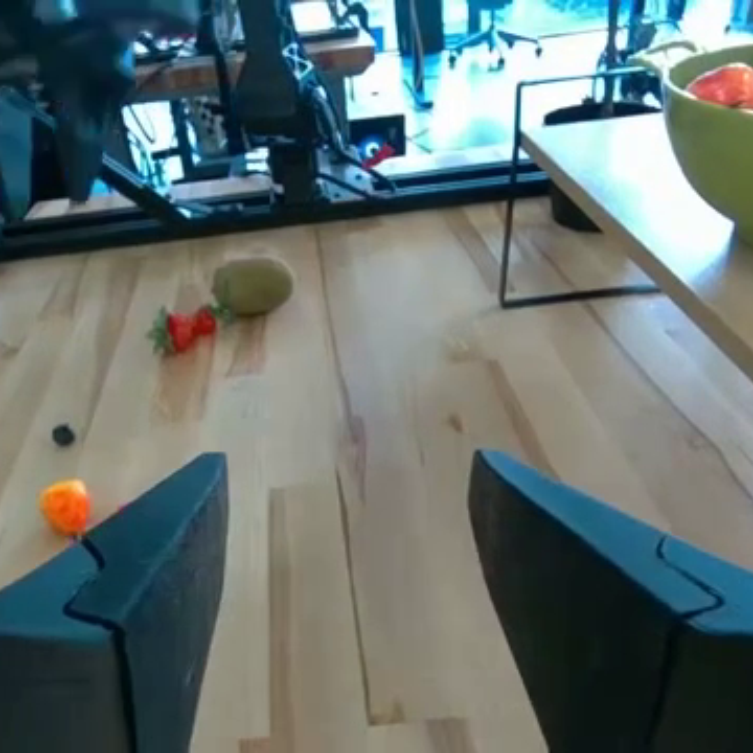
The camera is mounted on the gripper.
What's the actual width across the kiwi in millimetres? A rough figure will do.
50 millimeters
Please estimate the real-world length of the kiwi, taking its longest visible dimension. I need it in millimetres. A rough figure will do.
72 millimeters
